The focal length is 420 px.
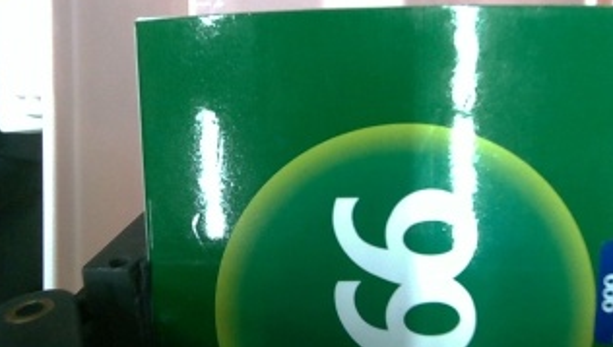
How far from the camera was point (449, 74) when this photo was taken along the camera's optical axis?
0.194ft

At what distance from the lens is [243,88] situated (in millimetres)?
64

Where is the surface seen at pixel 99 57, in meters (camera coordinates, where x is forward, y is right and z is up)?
(0.144, -0.067, 0.038)

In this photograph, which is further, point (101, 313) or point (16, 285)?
point (16, 285)

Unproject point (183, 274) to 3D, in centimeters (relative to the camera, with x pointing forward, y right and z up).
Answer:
(6.9, -1.9, -1.6)

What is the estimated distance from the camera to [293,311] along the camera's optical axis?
66 mm

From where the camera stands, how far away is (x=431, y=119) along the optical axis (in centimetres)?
6.0

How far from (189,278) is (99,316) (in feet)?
0.055

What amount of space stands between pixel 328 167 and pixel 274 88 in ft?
0.047

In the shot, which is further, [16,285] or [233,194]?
[16,285]

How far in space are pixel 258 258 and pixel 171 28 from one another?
3.7cm

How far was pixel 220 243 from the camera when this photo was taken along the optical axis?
0.067 meters

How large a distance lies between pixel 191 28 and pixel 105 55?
99 millimetres

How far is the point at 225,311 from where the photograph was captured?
0.223ft

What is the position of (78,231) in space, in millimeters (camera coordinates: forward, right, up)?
(128, -66, -17)

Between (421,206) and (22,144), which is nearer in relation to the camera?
(421,206)

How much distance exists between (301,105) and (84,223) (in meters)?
0.097

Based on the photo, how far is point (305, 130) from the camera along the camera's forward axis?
63mm

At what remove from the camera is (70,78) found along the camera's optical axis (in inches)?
5.09

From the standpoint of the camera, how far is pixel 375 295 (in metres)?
0.064
